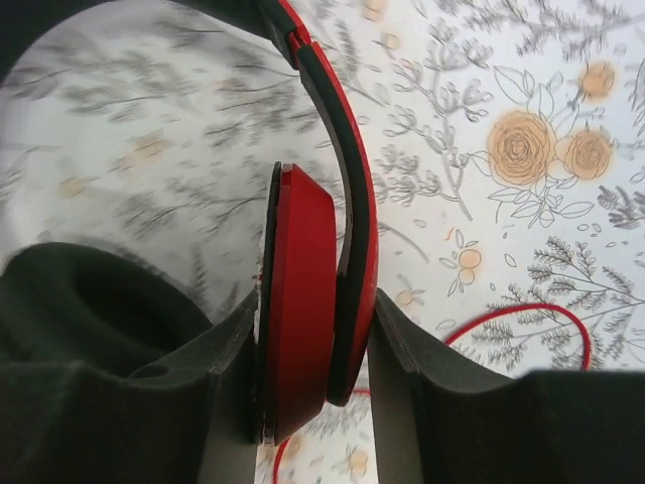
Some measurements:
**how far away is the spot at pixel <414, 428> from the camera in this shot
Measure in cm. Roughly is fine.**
It's about 6 cm away.

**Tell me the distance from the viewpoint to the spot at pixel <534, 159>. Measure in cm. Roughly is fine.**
Looks like 22 cm.

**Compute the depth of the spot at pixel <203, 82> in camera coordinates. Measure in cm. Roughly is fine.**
I'd say 19 cm.

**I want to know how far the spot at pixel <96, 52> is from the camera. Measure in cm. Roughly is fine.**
18 cm.

